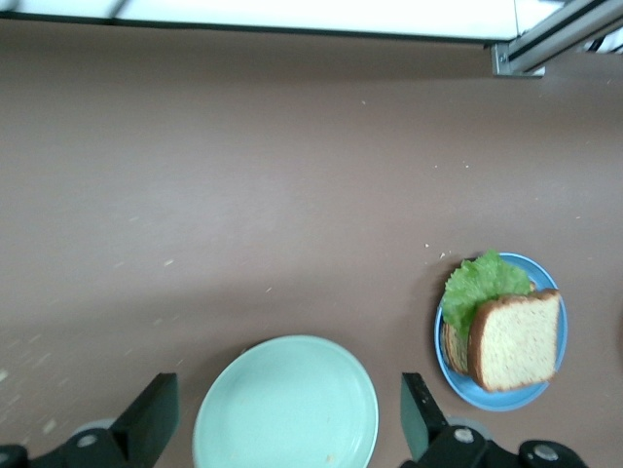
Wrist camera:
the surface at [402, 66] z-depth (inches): 18
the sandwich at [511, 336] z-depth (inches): 17
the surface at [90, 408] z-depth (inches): 15
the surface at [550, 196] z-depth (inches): 20
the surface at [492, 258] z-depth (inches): 18
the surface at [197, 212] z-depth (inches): 16
